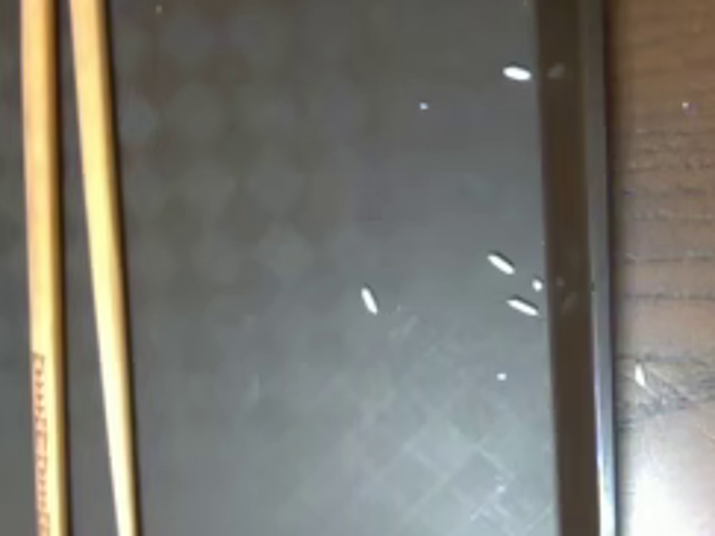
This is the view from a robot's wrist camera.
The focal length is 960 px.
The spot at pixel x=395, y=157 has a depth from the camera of 0.226 m.
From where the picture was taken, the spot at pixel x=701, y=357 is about 0.221 m away.
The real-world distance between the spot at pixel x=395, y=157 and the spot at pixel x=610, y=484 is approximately 0.094 m.
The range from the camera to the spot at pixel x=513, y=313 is 0.227 m.
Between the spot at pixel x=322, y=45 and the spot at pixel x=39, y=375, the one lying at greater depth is the spot at pixel x=39, y=375.
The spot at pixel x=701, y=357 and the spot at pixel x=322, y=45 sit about 0.115 m from each other.
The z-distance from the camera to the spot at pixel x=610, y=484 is 0.225 m.
